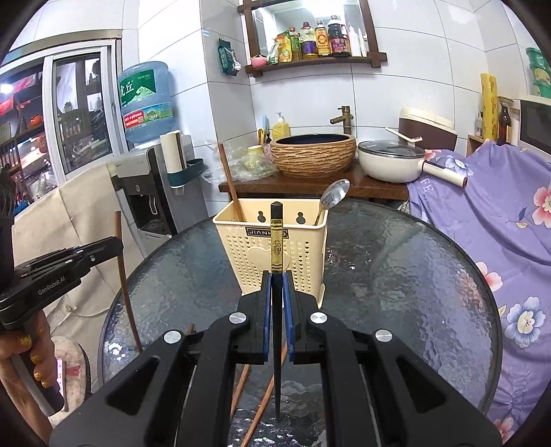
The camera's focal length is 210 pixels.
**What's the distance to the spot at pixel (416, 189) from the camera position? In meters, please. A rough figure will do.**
0.64 meters.

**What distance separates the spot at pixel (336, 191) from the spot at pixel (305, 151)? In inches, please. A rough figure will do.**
22 inches.

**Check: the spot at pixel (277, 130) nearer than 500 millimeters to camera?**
No.

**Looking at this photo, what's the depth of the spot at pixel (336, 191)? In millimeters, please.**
255 millimeters.

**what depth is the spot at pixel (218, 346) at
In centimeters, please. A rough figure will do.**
6 centimeters.

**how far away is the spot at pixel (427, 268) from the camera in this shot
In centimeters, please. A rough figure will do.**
33 centimeters.

